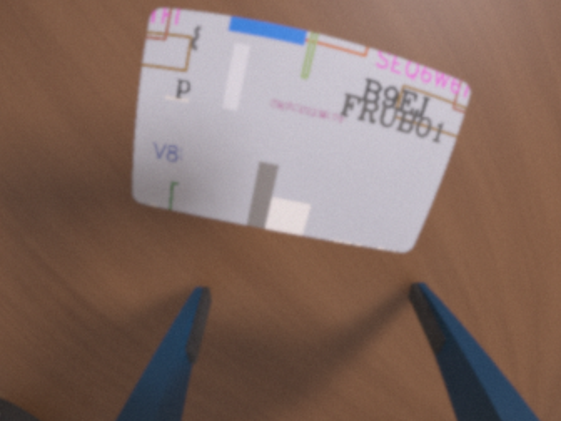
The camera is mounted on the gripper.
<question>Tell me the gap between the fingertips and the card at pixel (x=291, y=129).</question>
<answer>~0.054 meters</answer>
